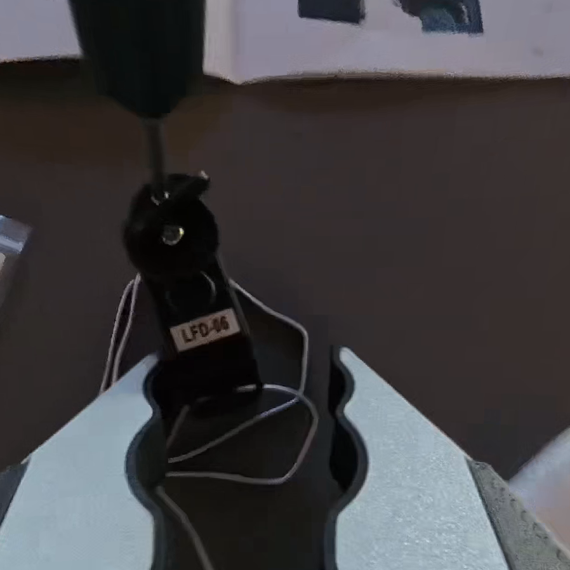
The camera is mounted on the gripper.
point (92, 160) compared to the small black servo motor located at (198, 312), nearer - the small black servo motor located at (198, 312)
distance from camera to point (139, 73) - 7 cm
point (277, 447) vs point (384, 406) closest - point (384, 406)
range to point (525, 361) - 16 cm
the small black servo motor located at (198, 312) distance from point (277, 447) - 5 cm
